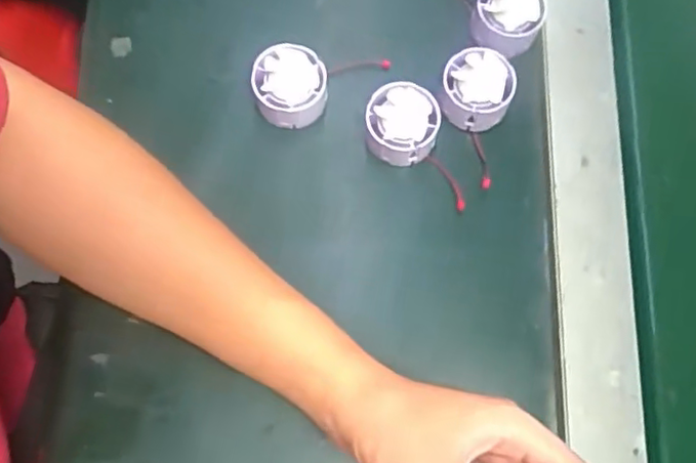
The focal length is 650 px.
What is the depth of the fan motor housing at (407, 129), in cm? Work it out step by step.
Edge pixels: (402, 81), (402, 167)
True size ≈ 5.6 cm
Apparent size = 167 − 81 = 86 px
Depth = focal length × true size ÷ apparent size = 650 × 5.6 ÷ 86 = 42.3 cm
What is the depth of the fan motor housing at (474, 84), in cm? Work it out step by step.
Edge pixels: (477, 45), (476, 133)
True size ≈ 5.8 cm
Apparent size = √((477 − 476)² + (133 − 45)²) = 88 px
Depth = focal length × true size ÷ apparent size = 650 × 5.8 ÷ 88 = 42.8 cm
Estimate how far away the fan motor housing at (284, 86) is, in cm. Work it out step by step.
Edge pixels: (290, 43), (290, 130)
True size ≈ 5.6 cm
Apparent size = 130 − 43 = 87 px
Depth = focal length × true size ÷ apparent size = 650 × 5.6 ÷ 87 = 41.8 cm
